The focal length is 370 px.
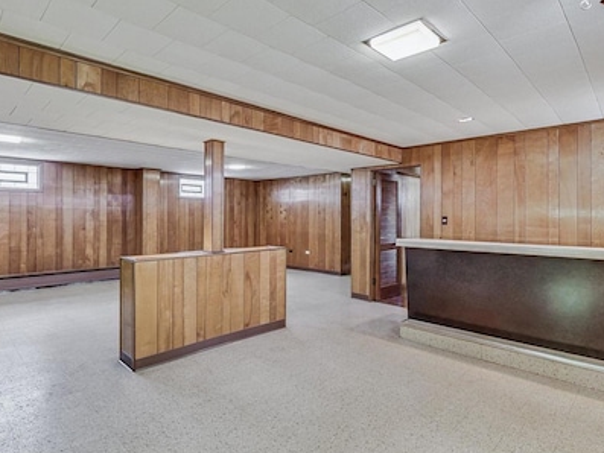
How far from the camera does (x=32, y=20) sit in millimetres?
1878

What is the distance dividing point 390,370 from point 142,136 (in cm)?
350

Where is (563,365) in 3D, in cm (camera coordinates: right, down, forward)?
(215, 117, 344)

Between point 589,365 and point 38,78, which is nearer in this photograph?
point 38,78

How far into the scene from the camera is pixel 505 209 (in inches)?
202

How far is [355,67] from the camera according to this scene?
274 cm

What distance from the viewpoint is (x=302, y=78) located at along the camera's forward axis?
290cm

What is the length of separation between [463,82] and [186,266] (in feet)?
9.54

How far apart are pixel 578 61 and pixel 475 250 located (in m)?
1.78

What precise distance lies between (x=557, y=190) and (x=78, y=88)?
16.7 feet

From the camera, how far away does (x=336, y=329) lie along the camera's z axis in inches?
183

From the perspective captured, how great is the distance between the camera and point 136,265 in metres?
3.18

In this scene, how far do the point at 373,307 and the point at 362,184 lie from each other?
205 cm

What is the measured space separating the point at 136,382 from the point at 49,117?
8.21ft

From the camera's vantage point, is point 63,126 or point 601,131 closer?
point 63,126

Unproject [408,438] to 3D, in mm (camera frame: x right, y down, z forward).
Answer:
(623, 1292, 2378)

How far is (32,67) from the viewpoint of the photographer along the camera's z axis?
2.18m

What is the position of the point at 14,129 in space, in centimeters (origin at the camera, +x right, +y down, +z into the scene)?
(-334, -112, 394)

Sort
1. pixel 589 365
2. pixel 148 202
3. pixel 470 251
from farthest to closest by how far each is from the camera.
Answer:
pixel 148 202, pixel 470 251, pixel 589 365

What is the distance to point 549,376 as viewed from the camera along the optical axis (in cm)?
348

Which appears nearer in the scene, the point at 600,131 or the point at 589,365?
the point at 589,365

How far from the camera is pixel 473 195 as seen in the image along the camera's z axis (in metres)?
5.36

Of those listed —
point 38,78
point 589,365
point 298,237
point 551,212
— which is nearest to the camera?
point 38,78
